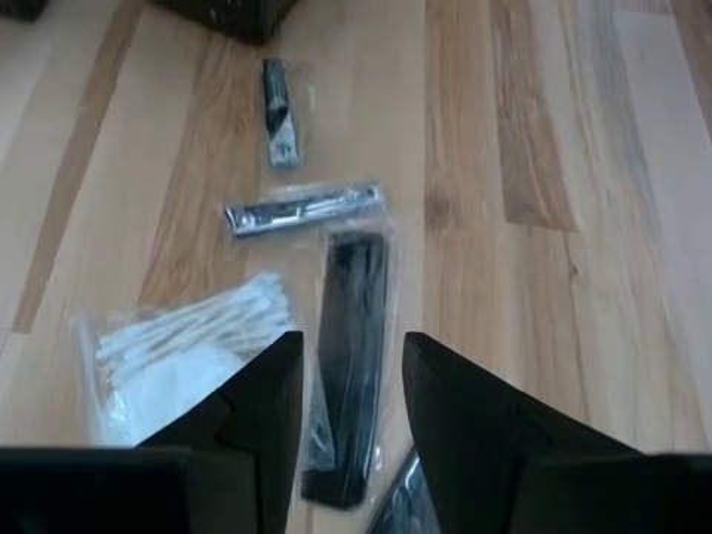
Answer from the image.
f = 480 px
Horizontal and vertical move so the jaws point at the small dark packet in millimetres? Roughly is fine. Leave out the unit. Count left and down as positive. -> [27, -44]
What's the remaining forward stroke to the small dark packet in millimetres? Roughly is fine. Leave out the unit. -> 186
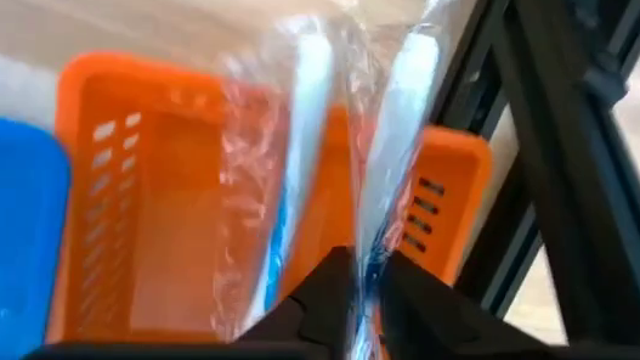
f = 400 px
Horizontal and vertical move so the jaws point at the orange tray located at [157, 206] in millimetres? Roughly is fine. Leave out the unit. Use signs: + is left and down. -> [74, 0]
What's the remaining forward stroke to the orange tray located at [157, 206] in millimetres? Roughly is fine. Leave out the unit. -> 40
